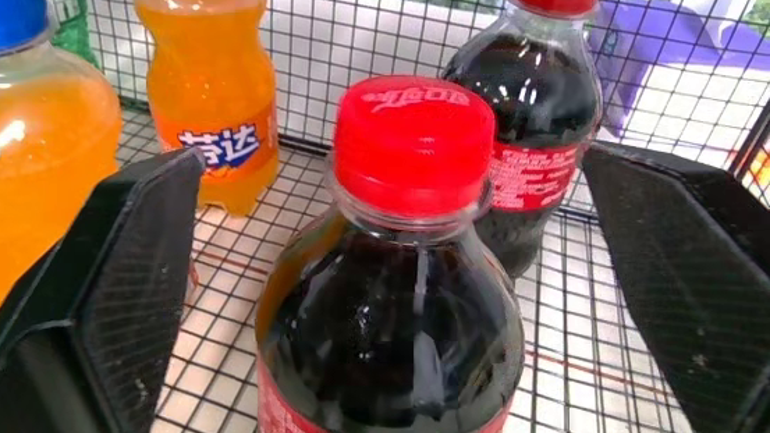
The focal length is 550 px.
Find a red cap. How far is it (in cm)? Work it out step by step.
Pixel: (415, 134)
Edge pixels: (336, 134), (489, 158)
Span in the image = √((489 - 336)² + (158 - 134)²) = 155 px
Real span ≈ 2.8 cm
Depth = focal length · real span / span in the image = 550 · 2.8 / 155 = 9.9 cm
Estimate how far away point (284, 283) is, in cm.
12.6
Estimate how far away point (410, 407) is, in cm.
10.8
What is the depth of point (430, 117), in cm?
9.7
